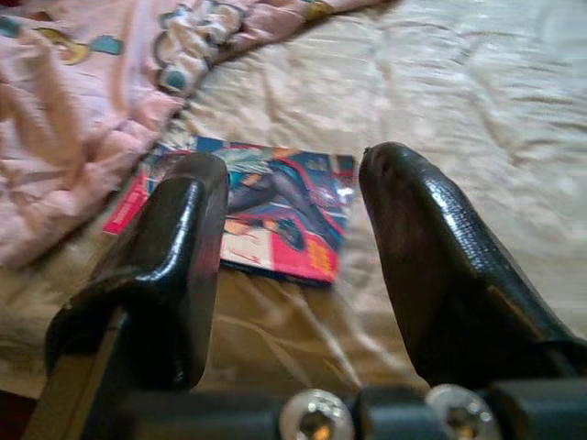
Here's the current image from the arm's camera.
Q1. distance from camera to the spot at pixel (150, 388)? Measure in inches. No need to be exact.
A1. About 3 inches.

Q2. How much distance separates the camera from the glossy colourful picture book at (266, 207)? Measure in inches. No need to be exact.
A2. About 14 inches.

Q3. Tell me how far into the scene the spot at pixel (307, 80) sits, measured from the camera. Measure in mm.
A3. About 519 millimetres.

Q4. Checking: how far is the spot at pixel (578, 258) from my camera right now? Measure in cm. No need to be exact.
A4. About 33 centimetres.

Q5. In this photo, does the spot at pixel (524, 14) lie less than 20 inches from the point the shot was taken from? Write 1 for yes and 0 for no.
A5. 0

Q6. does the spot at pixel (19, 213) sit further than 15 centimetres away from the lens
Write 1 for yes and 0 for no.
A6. 1

